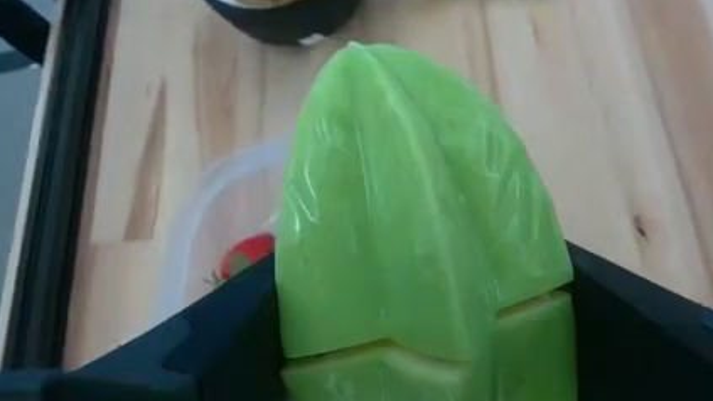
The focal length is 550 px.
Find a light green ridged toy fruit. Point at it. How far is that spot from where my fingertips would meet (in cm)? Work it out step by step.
Where the fingertips would meet: pixel (419, 266), depth ≈ 11.0 cm
Light green ridged toy fruit: pixel (425, 272), depth ≈ 8.1 cm
Ahead = object depth - fingertip depth = 8.1 - 11.0 = -2.9 cm
Right of the fingertips ≈ -0.2 cm
Down from the fingertips ≈ -0.4 cm
Distance = √(ahead² + right² + down²) = √((-2.9)² + (-0.2)² + (-0.4)²) = 2.9 cm
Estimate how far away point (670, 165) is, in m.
0.261
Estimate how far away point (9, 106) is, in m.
1.477
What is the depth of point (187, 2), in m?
0.359
